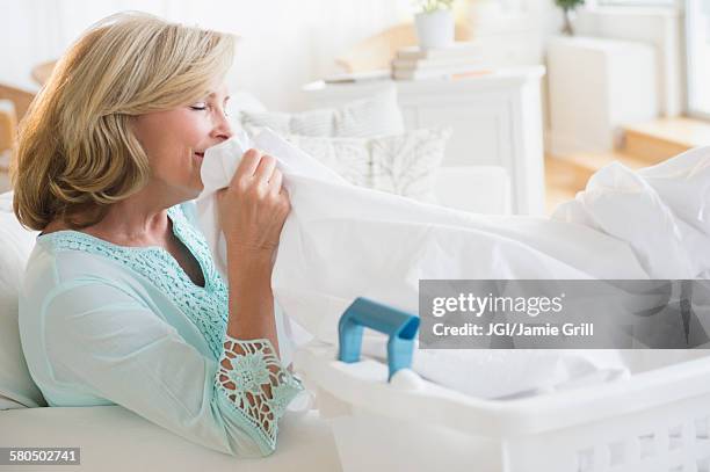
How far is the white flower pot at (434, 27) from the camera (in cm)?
405.1
